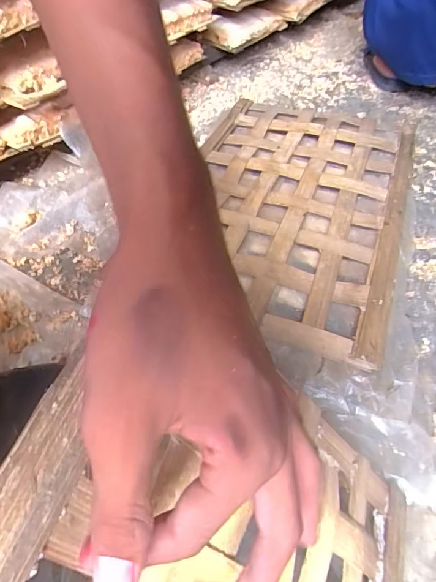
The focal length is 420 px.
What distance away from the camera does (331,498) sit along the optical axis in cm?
30.0

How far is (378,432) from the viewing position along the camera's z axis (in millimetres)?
412

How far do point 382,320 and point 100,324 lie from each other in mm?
400

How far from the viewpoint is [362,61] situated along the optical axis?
110.6 cm

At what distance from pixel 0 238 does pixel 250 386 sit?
61.4 cm

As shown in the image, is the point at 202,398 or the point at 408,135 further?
the point at 408,135

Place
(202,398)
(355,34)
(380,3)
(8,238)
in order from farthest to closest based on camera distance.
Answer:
(355,34) > (380,3) > (8,238) > (202,398)

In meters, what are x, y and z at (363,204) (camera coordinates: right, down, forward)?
(0.217, -0.130, 0.621)

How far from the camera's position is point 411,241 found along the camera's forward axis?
0.593m

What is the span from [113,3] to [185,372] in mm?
135

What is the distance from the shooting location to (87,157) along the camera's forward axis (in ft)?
2.295

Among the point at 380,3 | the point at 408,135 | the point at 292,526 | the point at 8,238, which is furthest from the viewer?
the point at 380,3

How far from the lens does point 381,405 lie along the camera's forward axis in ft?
1.388

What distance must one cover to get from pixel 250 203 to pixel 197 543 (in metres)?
0.524

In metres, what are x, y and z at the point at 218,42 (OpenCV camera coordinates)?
(0.001, -0.580, 0.971)

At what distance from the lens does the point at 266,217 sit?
0.597 meters

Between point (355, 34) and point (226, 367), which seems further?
point (355, 34)

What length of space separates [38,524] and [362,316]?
0.401 m

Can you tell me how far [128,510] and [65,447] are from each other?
4.7cm

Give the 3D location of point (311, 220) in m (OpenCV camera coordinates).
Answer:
(0.133, -0.099, 0.585)

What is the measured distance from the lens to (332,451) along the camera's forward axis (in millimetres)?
320

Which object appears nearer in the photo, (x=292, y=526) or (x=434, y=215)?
(x=292, y=526)

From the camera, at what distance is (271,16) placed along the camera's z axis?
1033 millimetres
